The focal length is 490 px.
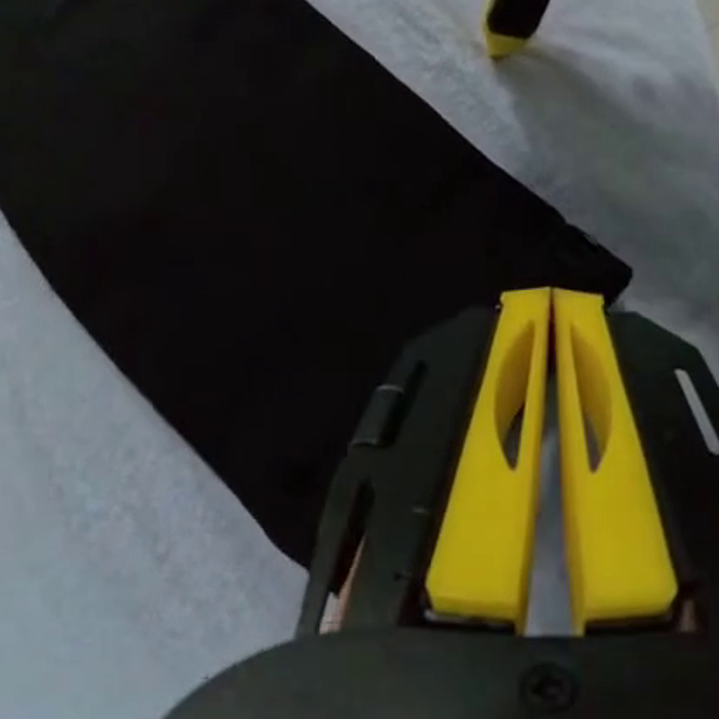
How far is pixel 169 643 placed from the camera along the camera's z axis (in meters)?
0.249

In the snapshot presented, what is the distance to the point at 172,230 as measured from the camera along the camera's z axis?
0.835 feet

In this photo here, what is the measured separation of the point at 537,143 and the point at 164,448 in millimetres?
260

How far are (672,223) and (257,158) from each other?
0.241 m

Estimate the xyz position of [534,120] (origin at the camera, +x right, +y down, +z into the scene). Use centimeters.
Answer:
(9.3, -13.8, 24.7)

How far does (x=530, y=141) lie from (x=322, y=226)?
0.125m

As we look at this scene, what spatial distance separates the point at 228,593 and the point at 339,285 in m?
0.167

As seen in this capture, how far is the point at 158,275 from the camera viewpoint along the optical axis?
0.253 m

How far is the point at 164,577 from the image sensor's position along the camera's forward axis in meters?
0.251

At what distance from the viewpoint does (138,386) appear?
0.826 feet

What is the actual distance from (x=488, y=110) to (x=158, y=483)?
10.61 inches

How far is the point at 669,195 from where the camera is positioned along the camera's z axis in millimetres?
237

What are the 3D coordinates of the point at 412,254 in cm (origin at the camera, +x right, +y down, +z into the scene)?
(2.5, -5.2, 24.1)

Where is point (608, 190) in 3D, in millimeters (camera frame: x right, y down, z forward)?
(137, -97, 239)

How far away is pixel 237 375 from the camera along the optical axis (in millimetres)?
247

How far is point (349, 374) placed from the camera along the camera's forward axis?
0.781 ft

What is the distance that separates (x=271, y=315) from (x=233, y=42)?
0.562 ft

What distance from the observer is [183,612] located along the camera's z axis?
0.814ft
